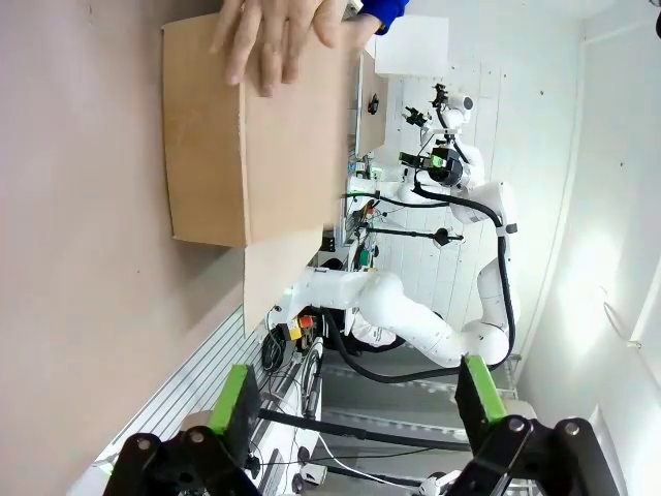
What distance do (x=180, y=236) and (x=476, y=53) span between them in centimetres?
313.4

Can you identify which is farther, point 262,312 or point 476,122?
point 476,122

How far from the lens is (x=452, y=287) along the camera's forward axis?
11.571 ft

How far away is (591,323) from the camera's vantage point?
2206 millimetres

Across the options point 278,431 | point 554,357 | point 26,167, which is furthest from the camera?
point 554,357

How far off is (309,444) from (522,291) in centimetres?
267.8

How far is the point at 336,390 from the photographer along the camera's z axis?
3.495m

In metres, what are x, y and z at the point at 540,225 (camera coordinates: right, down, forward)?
(1.850, -0.245, 2.955)

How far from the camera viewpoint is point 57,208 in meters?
0.251

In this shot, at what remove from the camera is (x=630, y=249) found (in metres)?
1.792

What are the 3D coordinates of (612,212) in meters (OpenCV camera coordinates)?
(1.915, -0.280, 2.033)

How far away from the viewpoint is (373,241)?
9.310 feet

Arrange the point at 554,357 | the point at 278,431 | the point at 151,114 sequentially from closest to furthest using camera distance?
1. the point at 151,114
2. the point at 278,431
3. the point at 554,357

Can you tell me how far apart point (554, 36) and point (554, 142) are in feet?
3.041

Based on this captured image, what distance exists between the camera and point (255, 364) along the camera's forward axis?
105.1 centimetres

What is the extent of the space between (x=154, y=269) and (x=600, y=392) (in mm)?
2652

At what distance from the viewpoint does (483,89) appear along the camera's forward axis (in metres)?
2.772

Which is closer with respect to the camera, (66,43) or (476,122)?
(66,43)

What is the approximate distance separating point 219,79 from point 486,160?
3072 millimetres

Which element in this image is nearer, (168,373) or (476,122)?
(168,373)

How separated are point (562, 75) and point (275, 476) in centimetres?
336.9

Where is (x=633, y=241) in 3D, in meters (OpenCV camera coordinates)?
(1.850, -0.075, 1.764)

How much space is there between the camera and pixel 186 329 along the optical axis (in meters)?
0.470
